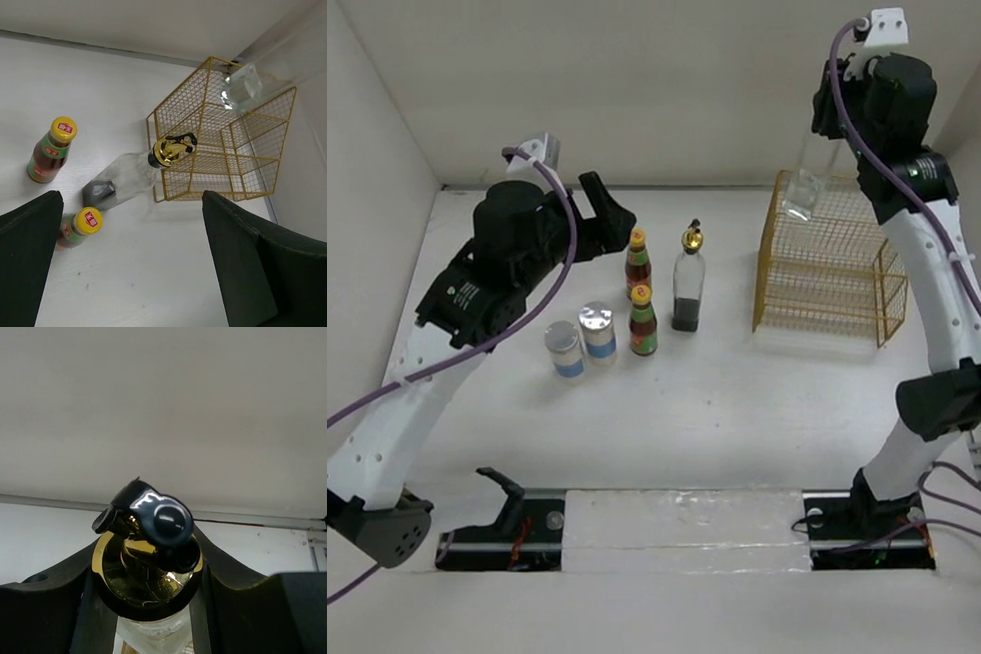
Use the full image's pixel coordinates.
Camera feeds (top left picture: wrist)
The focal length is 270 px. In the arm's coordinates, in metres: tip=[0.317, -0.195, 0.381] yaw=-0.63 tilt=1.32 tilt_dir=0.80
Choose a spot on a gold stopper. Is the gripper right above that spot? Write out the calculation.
Gold stopper: at (170, 149)
Spot straight below the gripper: (35, 252)
Gap right in the image ≈ 0.101 m
Gap up in the image ≈ 0.099 m
Image right, in the arm's axes = (cos(yaw), sin(yaw)) = (cos(-0.63), sin(-0.63)) = (0.808, -0.589)
Image up, in the arm's axes = (-sin(yaw), cos(yaw)) = (0.589, 0.808)
Move = gap right * image right + gap up * image up = 0.101 * (0.808, -0.589) + 0.099 * (0.589, 0.808) = (0.140, 0.021) m
Goal = tip + move = (0.317, -0.195) + (0.140, 0.021) = (0.457, -0.174) m
Length of the move = sqrt(0.140^2 + 0.021^2) = 0.142 m
Lined up (within 0.02 m)? 0.142 >= 0.02, so no
